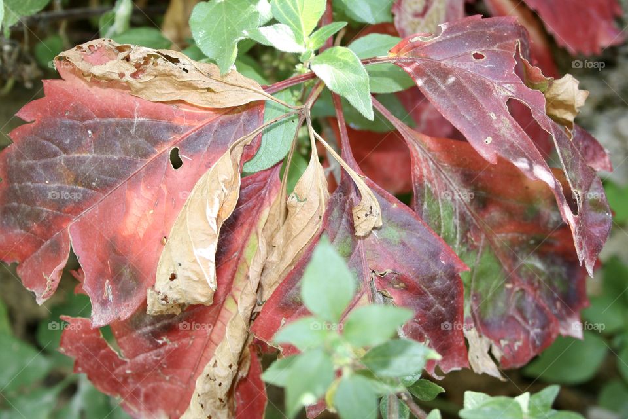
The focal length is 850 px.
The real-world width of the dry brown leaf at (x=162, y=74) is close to 2 cm.
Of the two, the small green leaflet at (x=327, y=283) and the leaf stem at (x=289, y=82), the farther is the leaf stem.
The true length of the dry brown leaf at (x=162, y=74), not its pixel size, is 7 cm.
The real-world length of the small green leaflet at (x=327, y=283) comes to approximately 2 cm.
